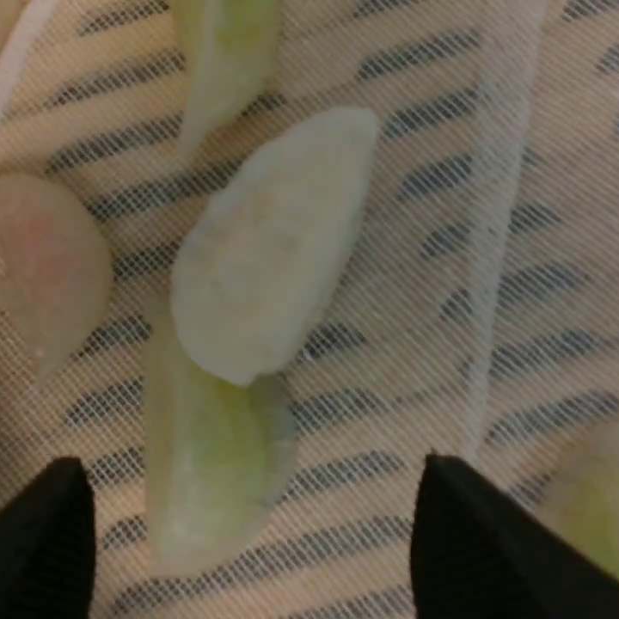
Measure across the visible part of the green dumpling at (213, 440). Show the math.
Physical span ~ 3.1 cm
Edges: (143, 441), (294, 439)
Span in pixels = sqrt((294 - 143)**2 + (441 - 439)**2) = 151 px
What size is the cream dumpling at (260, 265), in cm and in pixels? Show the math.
Physical span ~ 6.3 cm
Edges: (198, 364), (360, 108)
Span in pixels = sqrt((360 - 198)**2 + (364 - 108)**2) = 303 px
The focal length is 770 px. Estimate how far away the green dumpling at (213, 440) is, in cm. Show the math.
Depth = focal length * physical span / span in pixels = 770 * 3.1 / 151 = 15.8 cm
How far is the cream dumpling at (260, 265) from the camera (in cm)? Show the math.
Depth = focal length * physical span / span in pixels = 770 * 6.3 / 303 = 16.0 cm
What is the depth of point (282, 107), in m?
0.17
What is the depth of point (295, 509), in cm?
15.9
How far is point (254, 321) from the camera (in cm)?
15.1
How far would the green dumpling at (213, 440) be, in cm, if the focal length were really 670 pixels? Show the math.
Depth = focal length * physical span / span in pixels = 670 * 3.1 / 151 = 13.8 cm
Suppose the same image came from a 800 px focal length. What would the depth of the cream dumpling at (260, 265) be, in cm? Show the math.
Depth = focal length * physical span / span in pixels = 800 * 6.3 / 303 = 16.6 cm
